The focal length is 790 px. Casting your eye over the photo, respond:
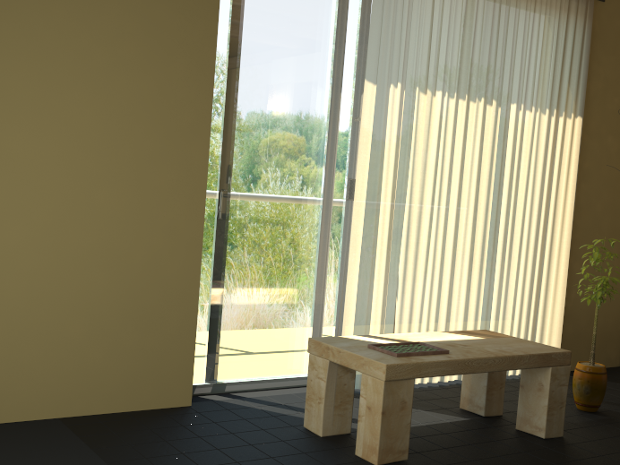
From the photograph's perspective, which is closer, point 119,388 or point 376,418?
point 376,418

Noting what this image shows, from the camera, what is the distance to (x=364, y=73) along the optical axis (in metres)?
4.34

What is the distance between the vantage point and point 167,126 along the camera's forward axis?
349 centimetres

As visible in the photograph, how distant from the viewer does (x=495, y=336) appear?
13.0 ft

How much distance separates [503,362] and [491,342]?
1.01 ft

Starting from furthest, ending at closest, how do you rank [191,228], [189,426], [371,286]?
[371,286] → [191,228] → [189,426]

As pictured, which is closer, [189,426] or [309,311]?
[189,426]

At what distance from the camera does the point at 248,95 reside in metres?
3.91

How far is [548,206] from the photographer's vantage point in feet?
16.3

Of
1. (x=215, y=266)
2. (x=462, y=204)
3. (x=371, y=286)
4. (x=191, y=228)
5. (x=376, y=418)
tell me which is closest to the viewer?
(x=376, y=418)

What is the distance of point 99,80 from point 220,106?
0.71 m

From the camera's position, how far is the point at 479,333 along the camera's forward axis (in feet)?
13.1

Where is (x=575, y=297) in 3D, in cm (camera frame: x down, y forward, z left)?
(42, 526, -171)

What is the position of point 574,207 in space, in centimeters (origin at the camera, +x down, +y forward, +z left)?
(-16, 517, -167)

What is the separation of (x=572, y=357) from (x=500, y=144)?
1573 millimetres

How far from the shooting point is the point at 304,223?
4176mm

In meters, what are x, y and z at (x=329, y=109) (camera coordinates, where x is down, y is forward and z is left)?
(-0.65, 4.20, -0.10)

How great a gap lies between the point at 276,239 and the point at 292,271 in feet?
0.66

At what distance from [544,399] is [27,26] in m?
2.76

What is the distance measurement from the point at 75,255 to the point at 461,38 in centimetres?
244

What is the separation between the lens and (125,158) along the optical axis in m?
3.39

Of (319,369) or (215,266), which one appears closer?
(319,369)

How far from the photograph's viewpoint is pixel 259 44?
392cm
